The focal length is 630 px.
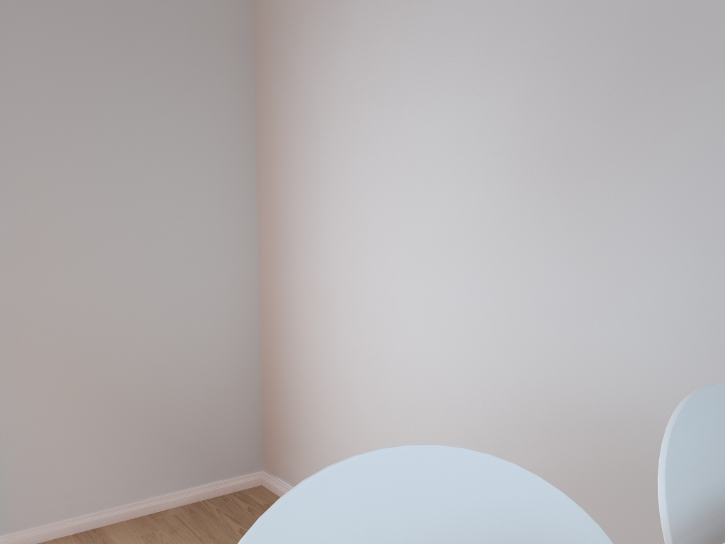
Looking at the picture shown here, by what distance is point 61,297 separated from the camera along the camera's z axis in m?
2.35

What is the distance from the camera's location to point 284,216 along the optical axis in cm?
261

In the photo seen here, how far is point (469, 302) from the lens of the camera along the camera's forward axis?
1759mm

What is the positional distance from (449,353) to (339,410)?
0.65 meters

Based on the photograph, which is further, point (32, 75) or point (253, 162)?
point (253, 162)

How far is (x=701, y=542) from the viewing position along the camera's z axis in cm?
75

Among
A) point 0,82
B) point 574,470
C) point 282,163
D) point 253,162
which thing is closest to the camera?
point 574,470

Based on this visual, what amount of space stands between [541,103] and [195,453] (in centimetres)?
198

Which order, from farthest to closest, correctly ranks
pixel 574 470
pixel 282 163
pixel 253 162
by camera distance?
1. pixel 253 162
2. pixel 282 163
3. pixel 574 470

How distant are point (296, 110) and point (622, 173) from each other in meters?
1.44

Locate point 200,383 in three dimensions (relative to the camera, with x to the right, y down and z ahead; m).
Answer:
(-0.61, 0.50, 2.67)

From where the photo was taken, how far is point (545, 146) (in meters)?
1.53

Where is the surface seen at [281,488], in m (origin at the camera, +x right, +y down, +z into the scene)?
(-0.27, 0.95, 2.68)

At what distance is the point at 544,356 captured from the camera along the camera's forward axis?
1.55 meters

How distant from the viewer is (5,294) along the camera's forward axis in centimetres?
224

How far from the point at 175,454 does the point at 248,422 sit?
0.35 metres

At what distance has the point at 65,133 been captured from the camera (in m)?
2.35

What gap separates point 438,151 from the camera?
6.03ft

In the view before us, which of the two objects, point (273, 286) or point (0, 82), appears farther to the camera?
point (273, 286)

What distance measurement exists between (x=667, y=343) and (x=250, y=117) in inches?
78.9

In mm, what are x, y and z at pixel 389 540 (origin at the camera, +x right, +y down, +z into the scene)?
(45, 268, 609)

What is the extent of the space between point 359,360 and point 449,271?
0.56 m

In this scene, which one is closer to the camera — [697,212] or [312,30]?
[697,212]
